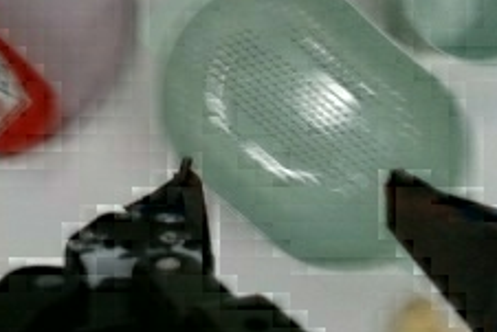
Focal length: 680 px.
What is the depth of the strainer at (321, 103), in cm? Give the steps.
Physical size ≈ 17.9 cm
Edges: (231, 206), (382, 34)
Size in the image = √((382 − 231)² + (206 − 34)²) = 229 px
Distance from the camera = focal length × physical size ÷ size in the image = 680 × 17.9 ÷ 229 = 53.2 cm
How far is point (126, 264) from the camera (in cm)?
11.2
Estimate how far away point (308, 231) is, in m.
0.527
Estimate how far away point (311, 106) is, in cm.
54.4
